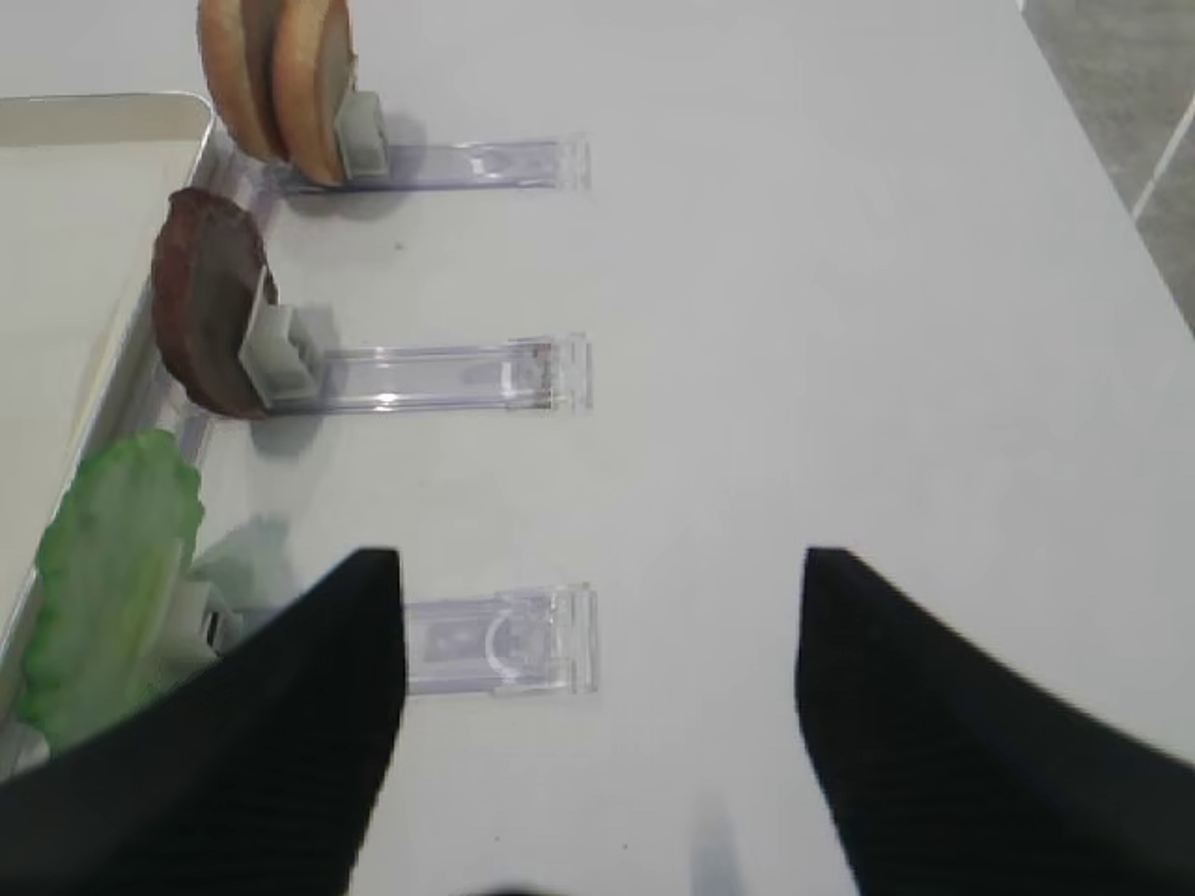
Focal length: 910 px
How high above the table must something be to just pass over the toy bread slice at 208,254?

9.6 cm

